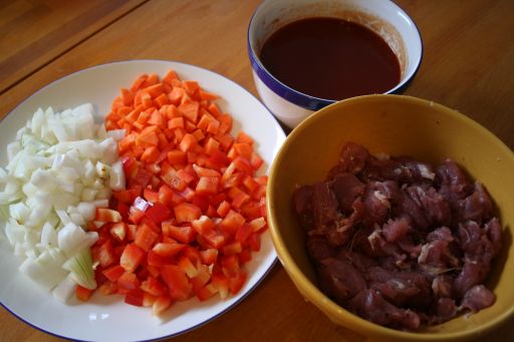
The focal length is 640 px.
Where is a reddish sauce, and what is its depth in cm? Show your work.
Pixel: (330, 58)
Edge pixels: (262, 48), (399, 68)
Span in the image = √((399 − 262)² + (68 − 48)²) = 138 px
Real span ≈ 11.8 cm
Depth = focal length × real span / span in the image = 640 × 11.8 / 138 = 54.7 cm
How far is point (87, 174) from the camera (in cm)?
53.0
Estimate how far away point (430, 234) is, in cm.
43.9
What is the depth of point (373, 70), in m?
0.545
